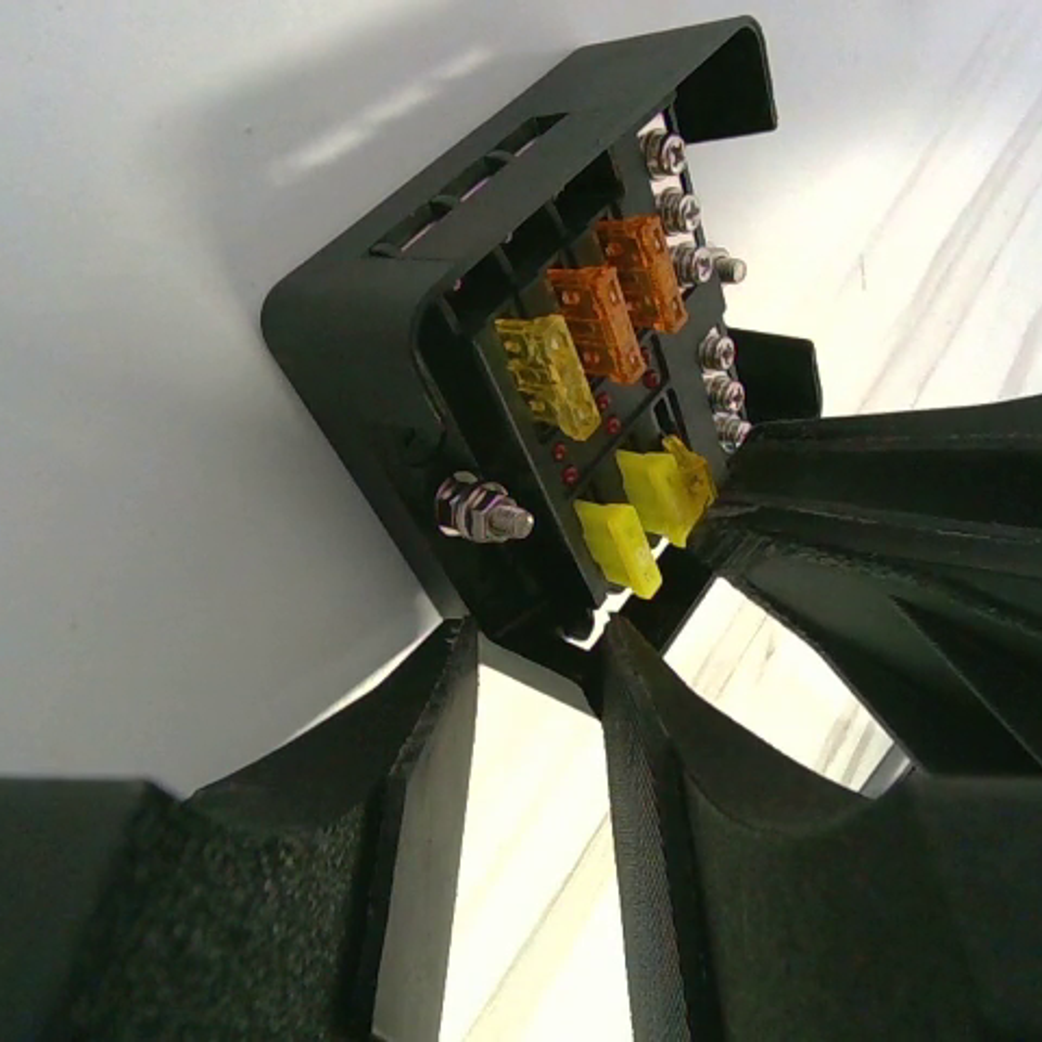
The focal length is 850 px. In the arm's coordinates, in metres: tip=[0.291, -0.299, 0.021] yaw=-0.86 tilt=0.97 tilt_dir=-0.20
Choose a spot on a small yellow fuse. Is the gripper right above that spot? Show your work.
Small yellow fuse: pixel (671, 489)
Going straight down, the gripper lands at: (503, 626)
Gap right in the picture ≈ 0.019 m
Gap up in the picture ≈ 0.024 m
Picture right, in the arm's axes = (cos(yaw), sin(yaw)) = (cos(-0.86), sin(-0.86)) = (0.652, -0.758)
Picture up, in the arm's axes = (-sin(yaw), cos(yaw)) = (0.758, 0.652)
Move = gap right × picture right + gap up × picture up = 0.019 × (0.652, -0.758) + 0.024 × (0.758, 0.652) = (0.031, 0.001) m
New position = tip + move = (0.291, -0.299) + (0.031, 0.001) = (0.322, -0.298) m
Length of the move = √(0.031² + 0.001²) = 0.031 m
Lined up (within 0.02 m)? 0.031 ≥ 0.02, so no
